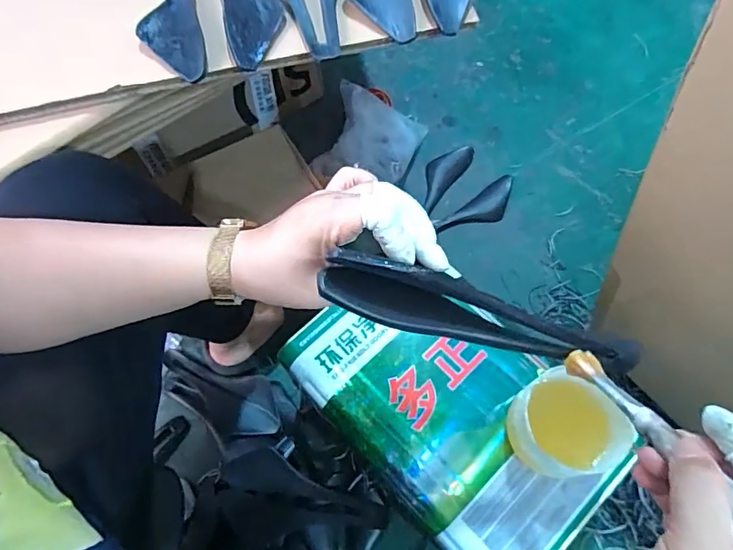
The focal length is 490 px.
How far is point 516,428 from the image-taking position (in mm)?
452

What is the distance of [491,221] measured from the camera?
34.73 inches

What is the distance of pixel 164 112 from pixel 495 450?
1.694 feet

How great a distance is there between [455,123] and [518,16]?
324 mm

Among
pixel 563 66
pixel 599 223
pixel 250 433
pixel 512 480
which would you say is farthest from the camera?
pixel 563 66

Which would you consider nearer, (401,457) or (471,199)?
(401,457)

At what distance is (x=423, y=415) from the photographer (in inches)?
20.80

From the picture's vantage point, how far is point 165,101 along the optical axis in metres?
0.528

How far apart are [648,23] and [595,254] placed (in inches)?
21.97

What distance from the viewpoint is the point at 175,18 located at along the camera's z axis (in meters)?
0.500

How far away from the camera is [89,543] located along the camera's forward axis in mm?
273

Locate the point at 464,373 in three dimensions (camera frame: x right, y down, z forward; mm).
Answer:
(109, 110, 547)

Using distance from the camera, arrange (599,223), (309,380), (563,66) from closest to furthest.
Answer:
(309,380), (599,223), (563,66)

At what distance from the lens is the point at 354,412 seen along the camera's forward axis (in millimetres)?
537

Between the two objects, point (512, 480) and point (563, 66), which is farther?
point (563, 66)

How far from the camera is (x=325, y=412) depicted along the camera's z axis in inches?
21.86

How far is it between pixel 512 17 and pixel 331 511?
3.422 ft

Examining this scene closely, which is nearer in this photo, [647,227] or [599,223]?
[647,227]

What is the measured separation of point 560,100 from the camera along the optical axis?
38.85 inches

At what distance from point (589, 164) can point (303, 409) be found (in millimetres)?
682

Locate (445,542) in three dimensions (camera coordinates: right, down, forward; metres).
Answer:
(0.079, 0.268, 0.490)

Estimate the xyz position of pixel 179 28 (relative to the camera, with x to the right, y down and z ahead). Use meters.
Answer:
(-0.188, -0.248, 0.493)

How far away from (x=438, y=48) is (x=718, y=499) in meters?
1.009
